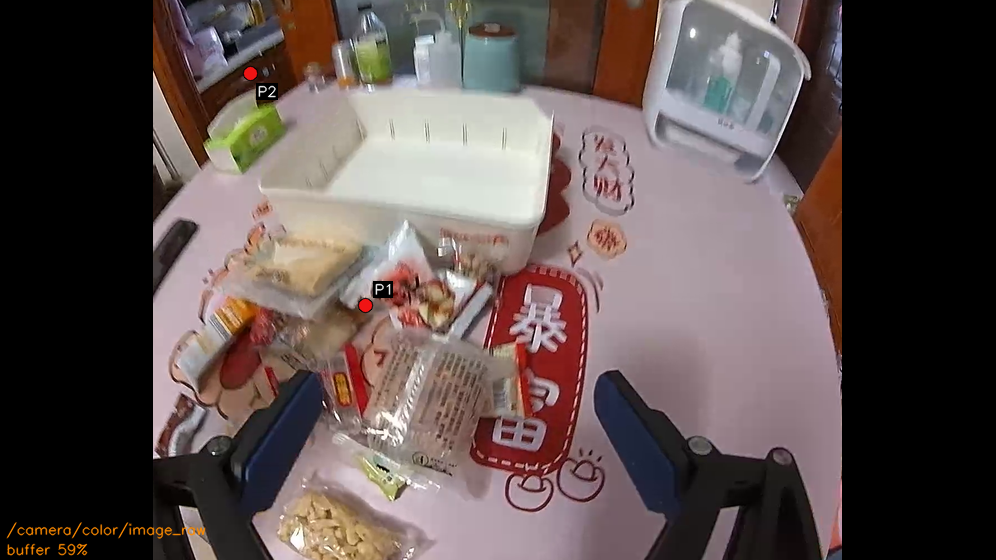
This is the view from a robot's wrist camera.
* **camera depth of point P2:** 1049 mm
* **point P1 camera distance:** 319 mm
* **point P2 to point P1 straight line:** 1577 mm
